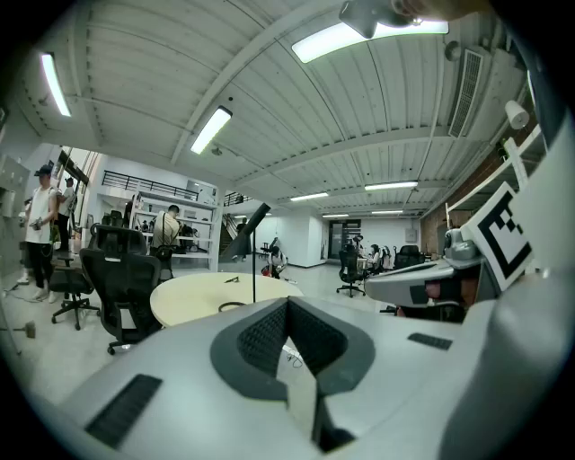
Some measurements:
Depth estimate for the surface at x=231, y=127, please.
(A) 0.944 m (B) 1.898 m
(B) 1.898 m
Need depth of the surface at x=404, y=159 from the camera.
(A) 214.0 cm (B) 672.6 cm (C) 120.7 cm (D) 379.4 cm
(A) 214.0 cm
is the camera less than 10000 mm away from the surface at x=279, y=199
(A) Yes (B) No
(A) Yes
